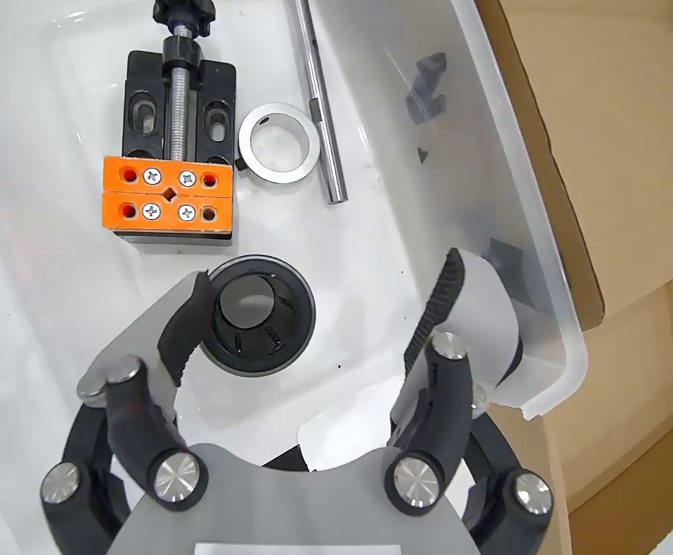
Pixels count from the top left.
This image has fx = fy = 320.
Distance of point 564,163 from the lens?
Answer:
21.4 cm
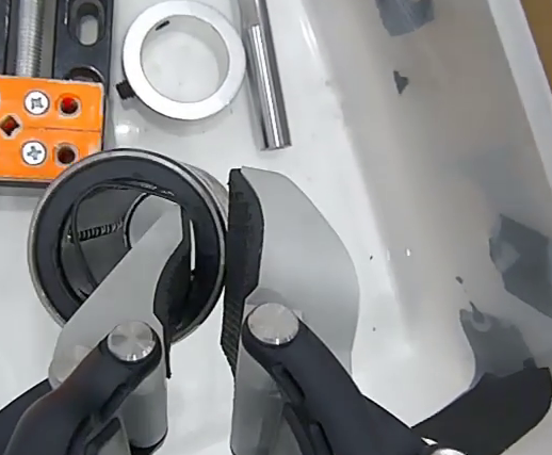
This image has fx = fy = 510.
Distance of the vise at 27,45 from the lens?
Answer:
17.6 cm
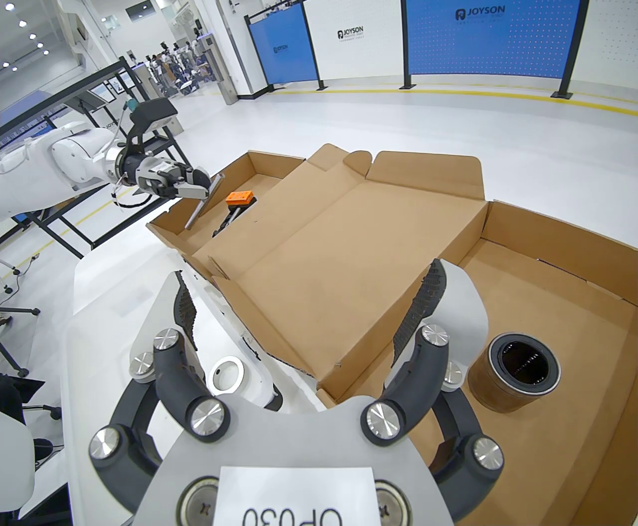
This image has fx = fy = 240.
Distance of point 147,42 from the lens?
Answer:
427.9 cm
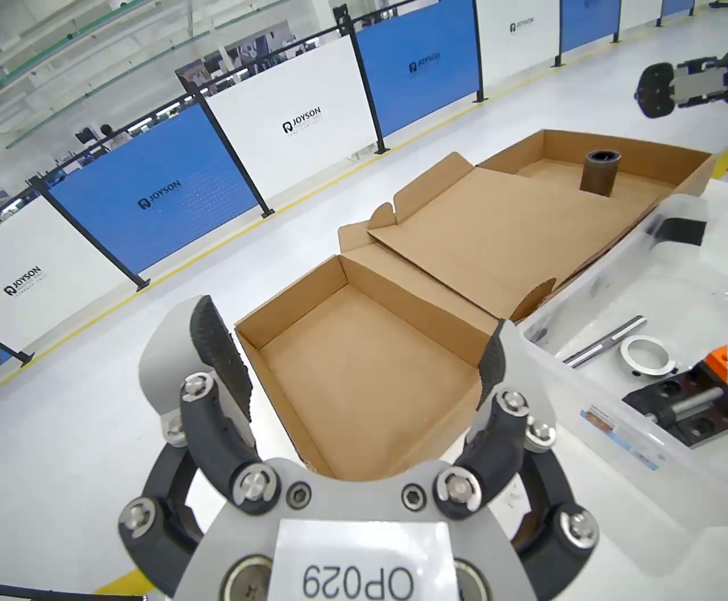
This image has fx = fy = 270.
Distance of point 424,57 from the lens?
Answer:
249.0 cm
